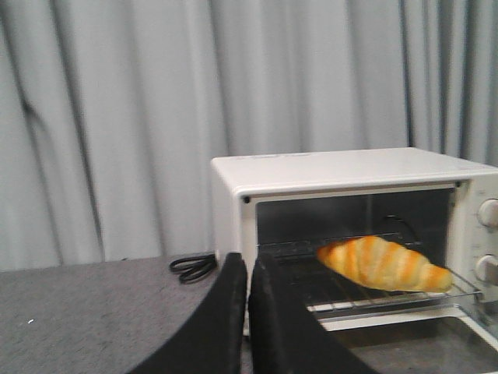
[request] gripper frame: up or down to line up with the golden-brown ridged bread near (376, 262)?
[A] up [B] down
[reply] [B]
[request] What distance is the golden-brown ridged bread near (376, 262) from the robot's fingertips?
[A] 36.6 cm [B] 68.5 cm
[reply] [A]
